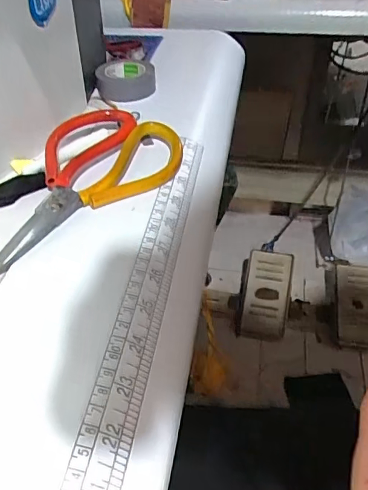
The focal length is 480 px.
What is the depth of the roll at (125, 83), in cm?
47.4
